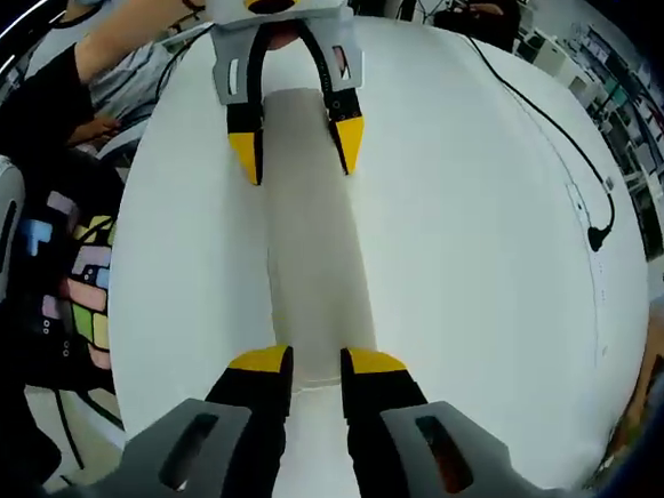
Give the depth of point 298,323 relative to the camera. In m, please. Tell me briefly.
Seen from the camera, point 298,323 lies at a depth of 0.132 m.
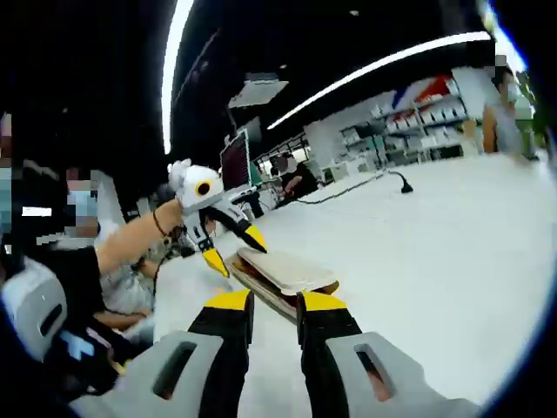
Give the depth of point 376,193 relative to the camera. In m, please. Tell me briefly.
Seen from the camera, point 376,193 lies at a depth of 0.505 m.
